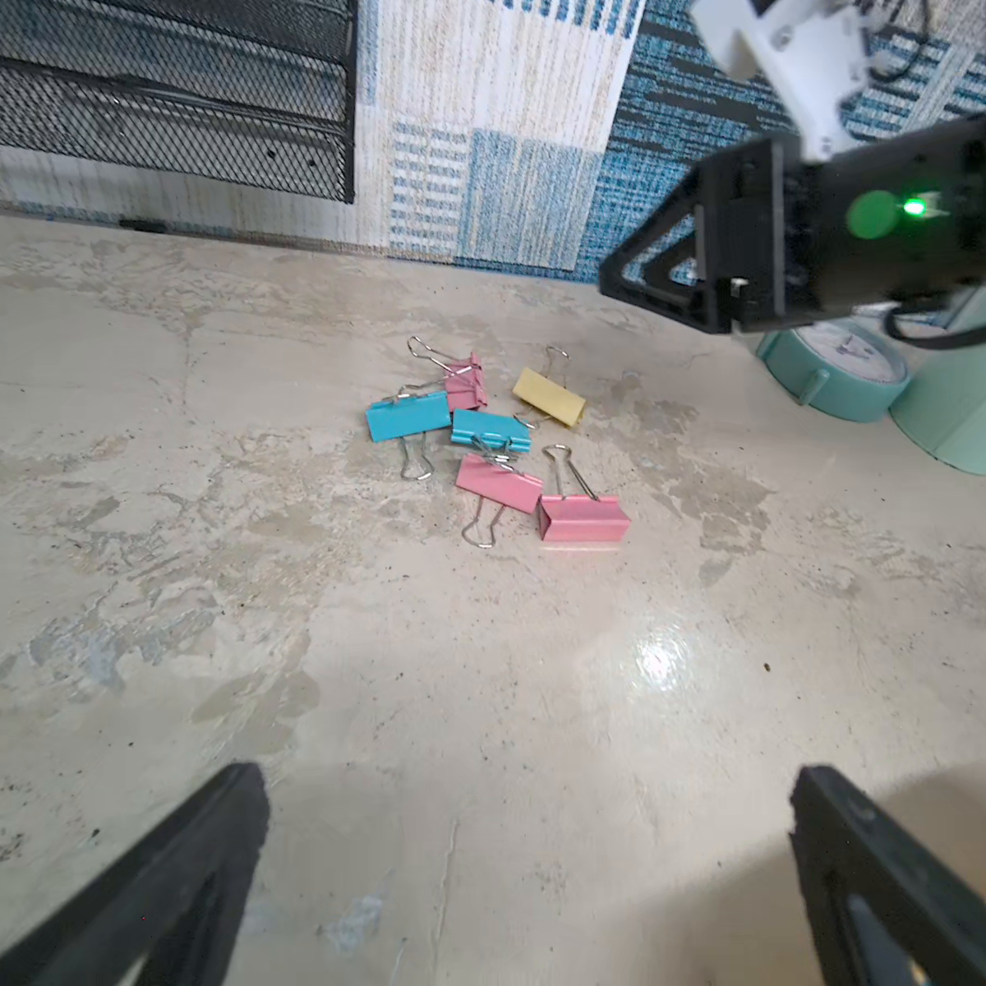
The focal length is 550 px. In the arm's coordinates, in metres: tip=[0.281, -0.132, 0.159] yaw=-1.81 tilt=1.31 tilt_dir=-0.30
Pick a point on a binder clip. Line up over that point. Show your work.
Binder clip: at (573, 518)
Where the gripper would land: (436, 956)
Gap right in the picture: about 0.051 m
Gap up in the picture: about 0.183 m
Picture right, in the arm's axes = (cos(yaw), sin(yaw)) = (cos(-1.81), sin(-1.81)) = (-0.237, -0.972)
Picture up, in the arm's axes = (-sin(yaw), cos(yaw)) = (0.972, -0.237)
Move = gap right * picture right + gap up * picture up = 0.051 * (-0.237, -0.972) + 0.183 * (0.972, -0.237) = (0.166, -0.093) m
Goal = tip + move = (0.281, -0.132) + (0.166, -0.093) = (0.447, -0.225) m
Distance to move = sqrt(0.166^2 + (-0.093)^2) = 0.190 m
Lined up before the move (within 0.02 m)? 0.190 >= 0.02, so no
